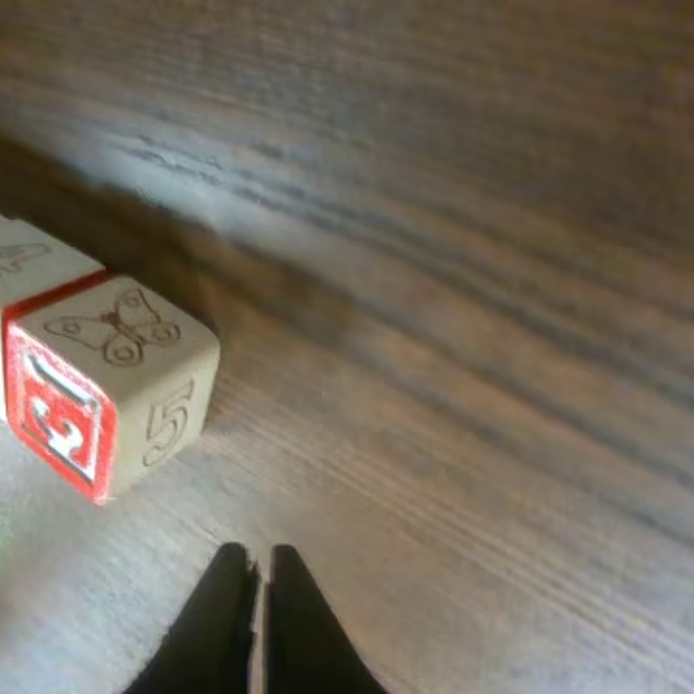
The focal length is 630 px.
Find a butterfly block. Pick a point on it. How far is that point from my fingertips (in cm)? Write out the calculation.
Where the fingertips would meet: at (253, 574), depth ≈ 9.5 cm
Butterfly block: at (112, 355), depth ≈ 11.7 cm
Forward = object depth - fingertip depth = 11.7 - 9.5 = 2.2 cm
Right of the fingertips ≈ -2.6 cm
Down from the fingertips ≈ -3.3 cm
Total distance = sqrt(forward^2 + right^2 + down^2) = sqrt(2.2^2 + (-2.6)^2 + (-3.3)^2) = 4.7 cm
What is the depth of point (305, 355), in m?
0.119
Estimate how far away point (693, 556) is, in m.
0.091
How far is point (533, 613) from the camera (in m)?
0.111
